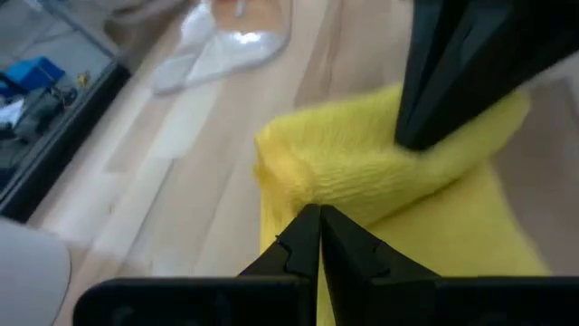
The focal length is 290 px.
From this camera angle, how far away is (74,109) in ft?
0.929

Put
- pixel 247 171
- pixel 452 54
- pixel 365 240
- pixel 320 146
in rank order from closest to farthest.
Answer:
pixel 365 240 → pixel 452 54 → pixel 320 146 → pixel 247 171

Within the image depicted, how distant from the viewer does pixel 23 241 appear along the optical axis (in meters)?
0.174

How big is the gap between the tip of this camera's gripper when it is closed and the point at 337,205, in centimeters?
0.9

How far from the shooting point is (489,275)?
0.352ft

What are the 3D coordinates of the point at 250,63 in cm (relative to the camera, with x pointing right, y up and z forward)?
(-3.5, 8.6, 24.7)

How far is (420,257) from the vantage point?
119 millimetres

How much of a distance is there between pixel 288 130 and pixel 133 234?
131 mm

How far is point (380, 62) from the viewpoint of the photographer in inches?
7.57

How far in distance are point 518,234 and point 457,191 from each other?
27 millimetres

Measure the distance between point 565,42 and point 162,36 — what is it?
371mm

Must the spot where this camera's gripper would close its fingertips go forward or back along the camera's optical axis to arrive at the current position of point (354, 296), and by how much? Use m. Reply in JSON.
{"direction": "back", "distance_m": 0.045}

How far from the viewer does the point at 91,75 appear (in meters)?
0.313

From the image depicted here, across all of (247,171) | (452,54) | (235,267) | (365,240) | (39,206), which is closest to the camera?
(365,240)

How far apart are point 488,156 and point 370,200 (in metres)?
0.061

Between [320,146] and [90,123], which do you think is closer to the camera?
[320,146]

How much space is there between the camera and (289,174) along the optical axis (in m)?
0.114

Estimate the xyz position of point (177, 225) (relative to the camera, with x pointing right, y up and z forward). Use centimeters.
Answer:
(-7.0, -3.7, 17.8)

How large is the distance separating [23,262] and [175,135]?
119 millimetres

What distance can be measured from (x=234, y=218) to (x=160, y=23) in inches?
12.32

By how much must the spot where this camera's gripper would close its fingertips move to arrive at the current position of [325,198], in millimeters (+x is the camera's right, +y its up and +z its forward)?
(2, 7, 1)

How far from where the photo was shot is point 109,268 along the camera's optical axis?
0.179 m

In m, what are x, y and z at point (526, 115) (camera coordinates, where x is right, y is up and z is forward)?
(0.111, 0.024, 0.137)

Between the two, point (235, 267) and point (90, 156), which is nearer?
point (235, 267)

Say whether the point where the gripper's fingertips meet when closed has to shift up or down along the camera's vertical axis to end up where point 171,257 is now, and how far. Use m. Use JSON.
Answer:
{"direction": "down", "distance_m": 0.033}

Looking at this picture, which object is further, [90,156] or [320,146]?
[90,156]

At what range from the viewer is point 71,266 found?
0.191 m
